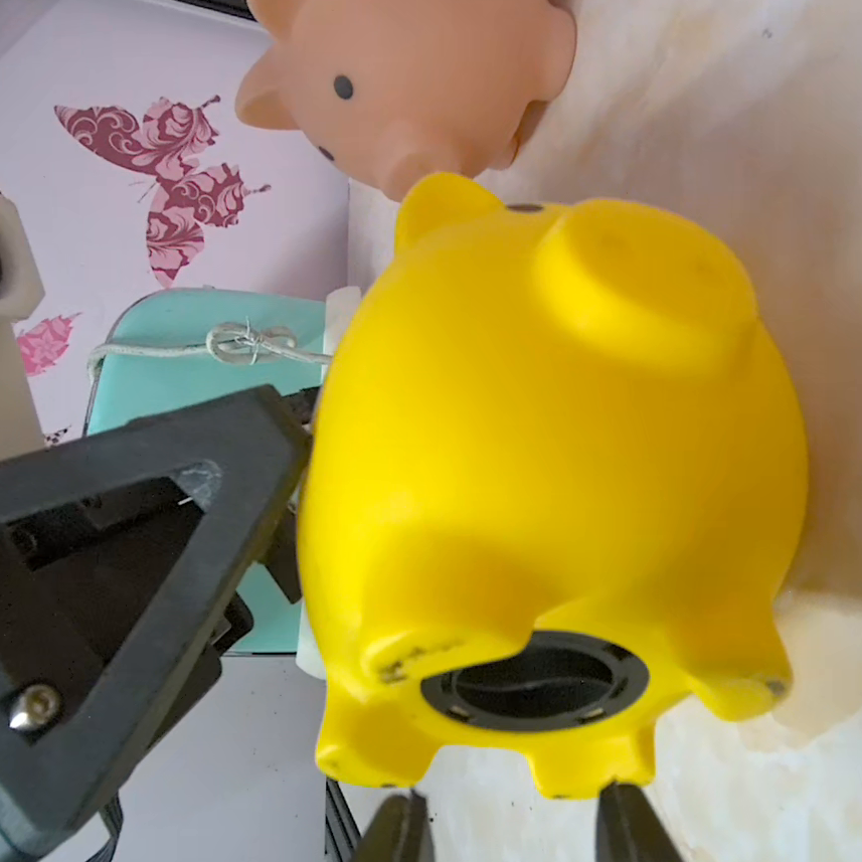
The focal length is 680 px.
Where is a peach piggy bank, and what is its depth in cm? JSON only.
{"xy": [417, 29], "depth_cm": 21.8}
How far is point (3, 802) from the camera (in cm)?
11.7
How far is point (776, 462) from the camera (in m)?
0.121
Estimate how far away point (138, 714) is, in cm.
12.2
